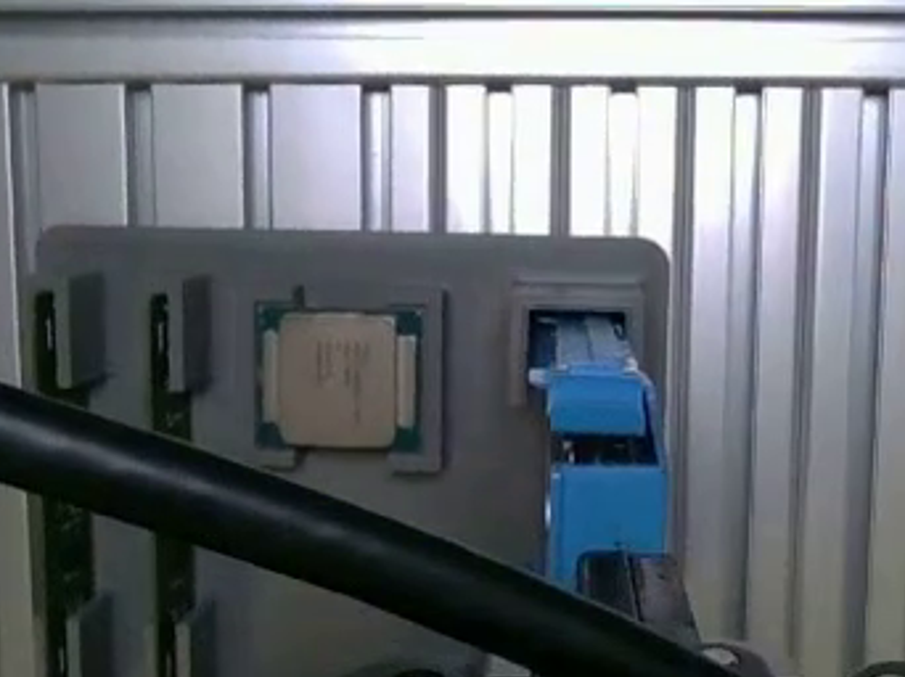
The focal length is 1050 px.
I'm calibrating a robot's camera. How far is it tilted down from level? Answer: about 80°
